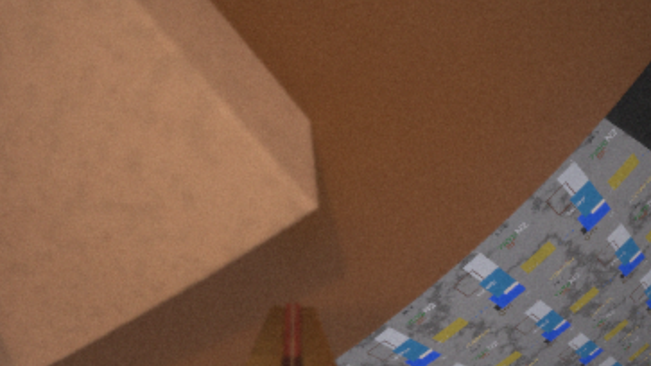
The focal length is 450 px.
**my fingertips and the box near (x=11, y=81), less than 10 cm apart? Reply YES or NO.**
YES

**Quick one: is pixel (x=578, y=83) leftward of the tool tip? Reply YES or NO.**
NO

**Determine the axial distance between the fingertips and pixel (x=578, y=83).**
1.8 cm

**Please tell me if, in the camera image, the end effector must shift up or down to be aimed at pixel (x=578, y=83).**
Up

